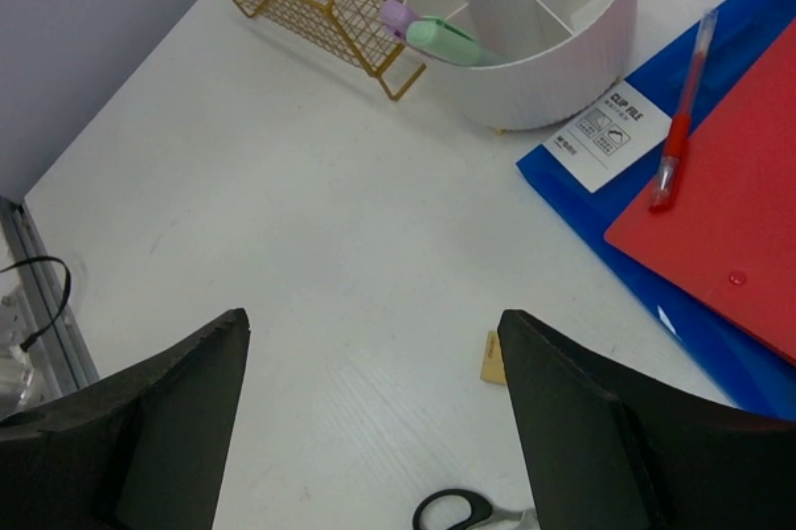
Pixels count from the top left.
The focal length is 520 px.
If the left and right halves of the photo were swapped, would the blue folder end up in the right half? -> no
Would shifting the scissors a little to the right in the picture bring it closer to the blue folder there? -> yes
